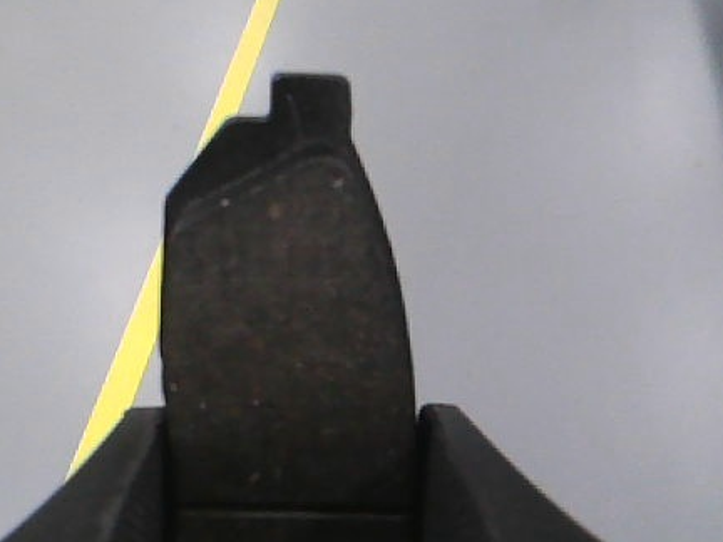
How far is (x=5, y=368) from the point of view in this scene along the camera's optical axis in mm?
1255

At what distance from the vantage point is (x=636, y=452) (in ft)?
4.014

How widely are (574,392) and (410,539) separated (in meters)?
1.229

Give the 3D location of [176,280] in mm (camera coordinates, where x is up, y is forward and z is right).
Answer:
(-1, 105, -24)

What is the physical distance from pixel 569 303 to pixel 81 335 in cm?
83.6

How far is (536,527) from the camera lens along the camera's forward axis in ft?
0.281

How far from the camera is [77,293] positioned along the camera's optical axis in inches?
56.67

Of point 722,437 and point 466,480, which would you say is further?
point 722,437

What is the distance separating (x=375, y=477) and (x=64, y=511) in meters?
0.043

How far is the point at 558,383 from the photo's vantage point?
4.265 ft

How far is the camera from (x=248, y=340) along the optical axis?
10.5 centimetres

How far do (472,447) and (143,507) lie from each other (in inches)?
1.60

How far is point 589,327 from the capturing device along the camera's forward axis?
1.288m

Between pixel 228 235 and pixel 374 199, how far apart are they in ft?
0.065

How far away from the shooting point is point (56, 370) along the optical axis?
4.510ft

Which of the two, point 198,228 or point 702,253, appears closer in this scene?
point 198,228

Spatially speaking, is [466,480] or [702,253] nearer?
[466,480]

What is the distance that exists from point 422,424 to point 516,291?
3.972ft

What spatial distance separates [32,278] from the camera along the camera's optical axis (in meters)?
1.265

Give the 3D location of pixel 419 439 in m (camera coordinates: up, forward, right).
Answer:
(-0.023, 0.113, 0.008)

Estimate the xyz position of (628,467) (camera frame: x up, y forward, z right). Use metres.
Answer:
(-0.286, 1.248, 0.385)
